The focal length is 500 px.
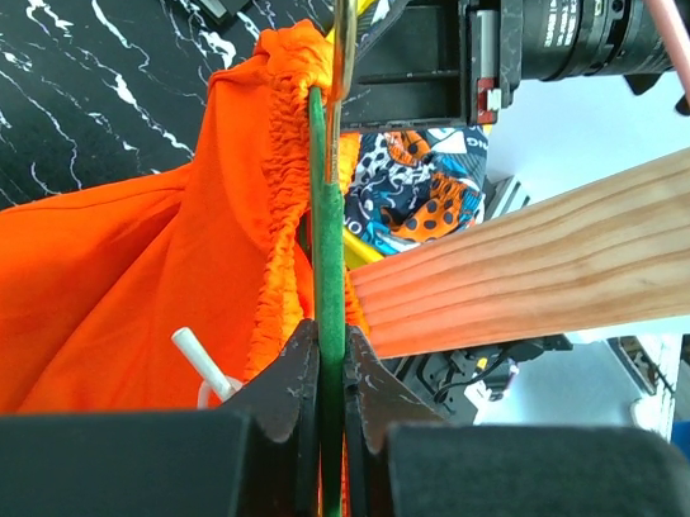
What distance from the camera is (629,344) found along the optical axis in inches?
35.82

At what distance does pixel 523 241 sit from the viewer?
174 millimetres

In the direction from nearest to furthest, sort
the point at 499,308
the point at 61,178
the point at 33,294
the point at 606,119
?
the point at 499,308 < the point at 33,294 < the point at 61,178 < the point at 606,119

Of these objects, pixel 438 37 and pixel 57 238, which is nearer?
pixel 438 37

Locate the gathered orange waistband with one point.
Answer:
(274, 252)

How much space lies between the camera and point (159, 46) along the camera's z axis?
1.540 ft

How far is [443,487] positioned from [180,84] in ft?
1.645

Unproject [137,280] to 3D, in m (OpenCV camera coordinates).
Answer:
(-0.143, 0.015, 0.339)

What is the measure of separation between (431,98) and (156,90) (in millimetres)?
314

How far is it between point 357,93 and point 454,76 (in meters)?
0.047

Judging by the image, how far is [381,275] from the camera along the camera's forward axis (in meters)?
0.229

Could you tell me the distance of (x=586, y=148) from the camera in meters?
0.729

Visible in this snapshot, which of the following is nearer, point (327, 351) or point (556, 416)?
point (327, 351)

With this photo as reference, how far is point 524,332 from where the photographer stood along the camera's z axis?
0.186 m

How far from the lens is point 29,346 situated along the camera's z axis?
326 millimetres

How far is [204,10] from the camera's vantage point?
1.680ft

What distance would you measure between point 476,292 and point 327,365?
0.100 metres

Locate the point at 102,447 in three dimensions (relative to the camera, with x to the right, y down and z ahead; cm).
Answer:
(-1.6, 1.3, 3.3)
